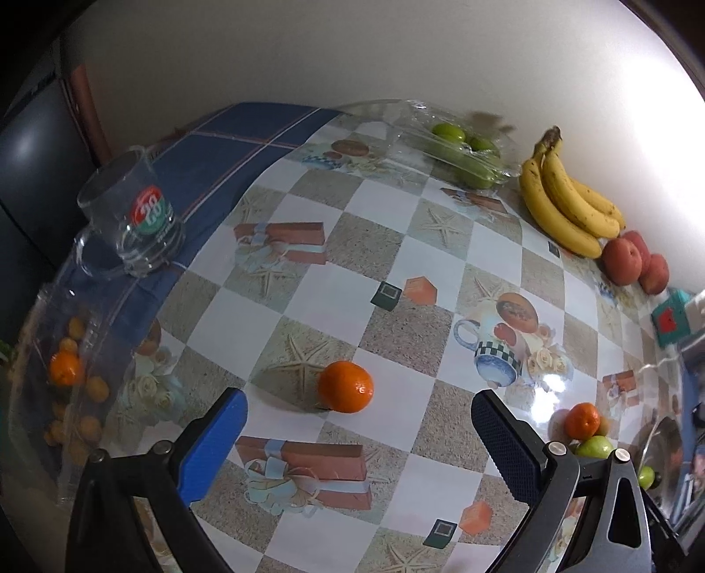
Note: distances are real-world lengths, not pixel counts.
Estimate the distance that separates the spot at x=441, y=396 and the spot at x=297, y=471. About 12.3 centimetres
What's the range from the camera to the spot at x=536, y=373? About 21.0 centimetres
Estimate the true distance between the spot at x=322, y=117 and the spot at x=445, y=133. About 20.8 centimetres
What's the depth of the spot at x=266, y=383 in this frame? About 19.2 centimetres
